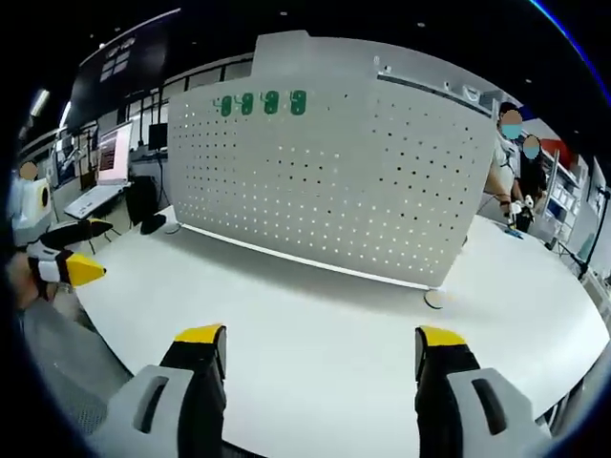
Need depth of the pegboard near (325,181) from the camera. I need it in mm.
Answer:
343
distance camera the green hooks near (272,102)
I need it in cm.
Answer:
29.4
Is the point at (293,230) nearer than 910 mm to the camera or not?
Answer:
yes
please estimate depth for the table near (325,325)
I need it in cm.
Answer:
29.8
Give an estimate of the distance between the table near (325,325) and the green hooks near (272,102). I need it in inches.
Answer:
15.3
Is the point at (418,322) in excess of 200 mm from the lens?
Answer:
yes
